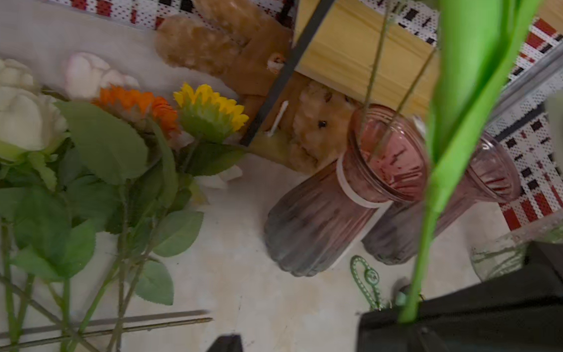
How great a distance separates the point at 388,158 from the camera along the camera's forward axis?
33.7cm

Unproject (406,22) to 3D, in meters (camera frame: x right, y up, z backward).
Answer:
(0.239, 0.274, -0.601)

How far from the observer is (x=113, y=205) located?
1.250 feet

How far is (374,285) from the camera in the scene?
0.469 m

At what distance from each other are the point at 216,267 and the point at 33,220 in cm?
17.5

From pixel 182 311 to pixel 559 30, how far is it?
1.513 feet

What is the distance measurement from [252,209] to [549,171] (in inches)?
26.58

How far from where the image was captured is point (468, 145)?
3.94 inches

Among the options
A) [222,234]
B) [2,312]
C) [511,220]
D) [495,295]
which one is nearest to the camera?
[495,295]

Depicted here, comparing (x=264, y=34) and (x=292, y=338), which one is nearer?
(x=292, y=338)

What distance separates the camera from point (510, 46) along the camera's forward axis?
0.300ft

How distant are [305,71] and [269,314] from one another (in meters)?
0.266

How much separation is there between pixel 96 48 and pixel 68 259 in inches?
11.07

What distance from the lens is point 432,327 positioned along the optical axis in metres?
0.118

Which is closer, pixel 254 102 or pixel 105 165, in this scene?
pixel 105 165

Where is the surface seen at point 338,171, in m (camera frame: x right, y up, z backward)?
(0.057, 0.004, -0.323)

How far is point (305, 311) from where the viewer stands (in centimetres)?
42.1

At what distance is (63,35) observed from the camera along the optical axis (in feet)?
1.550

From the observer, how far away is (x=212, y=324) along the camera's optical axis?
376mm

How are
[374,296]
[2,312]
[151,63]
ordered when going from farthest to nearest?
1. [151,63]
2. [374,296]
3. [2,312]

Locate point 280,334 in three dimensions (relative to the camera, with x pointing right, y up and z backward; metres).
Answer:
(0.002, -0.171, -0.397)

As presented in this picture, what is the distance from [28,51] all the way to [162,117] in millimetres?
200

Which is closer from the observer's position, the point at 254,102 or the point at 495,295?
the point at 495,295
